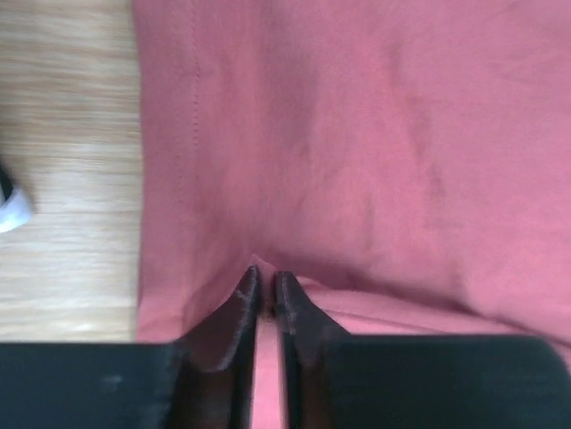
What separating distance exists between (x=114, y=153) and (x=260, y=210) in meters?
0.062

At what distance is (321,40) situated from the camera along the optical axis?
0.155m

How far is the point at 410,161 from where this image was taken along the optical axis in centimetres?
18.0

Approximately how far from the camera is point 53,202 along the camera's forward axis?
6.18 inches

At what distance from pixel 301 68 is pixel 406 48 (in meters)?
0.044

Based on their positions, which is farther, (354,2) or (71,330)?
(71,330)

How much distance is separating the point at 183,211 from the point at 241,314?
3.14 inches

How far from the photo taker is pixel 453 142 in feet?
0.592

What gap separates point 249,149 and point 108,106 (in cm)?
5.6

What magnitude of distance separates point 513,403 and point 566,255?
8.66 inches

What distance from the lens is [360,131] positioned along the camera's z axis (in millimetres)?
171

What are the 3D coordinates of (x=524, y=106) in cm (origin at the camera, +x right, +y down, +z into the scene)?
(10.6, -4.8, 17.9)

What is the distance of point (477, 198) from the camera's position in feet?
0.628

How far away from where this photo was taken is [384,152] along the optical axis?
0.578ft

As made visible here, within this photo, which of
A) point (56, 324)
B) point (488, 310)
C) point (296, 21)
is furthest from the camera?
point (488, 310)

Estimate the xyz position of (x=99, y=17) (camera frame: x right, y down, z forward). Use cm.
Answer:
(-6.5, -6.9, 14.0)

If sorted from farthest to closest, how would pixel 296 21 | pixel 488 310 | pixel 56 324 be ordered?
1. pixel 488 310
2. pixel 56 324
3. pixel 296 21

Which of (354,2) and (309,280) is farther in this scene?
(309,280)

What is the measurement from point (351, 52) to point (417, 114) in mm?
40

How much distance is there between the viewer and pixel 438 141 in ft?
0.588

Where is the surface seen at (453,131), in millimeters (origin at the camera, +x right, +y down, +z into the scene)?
(74, -37, 179)

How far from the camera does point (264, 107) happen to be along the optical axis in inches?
6.33
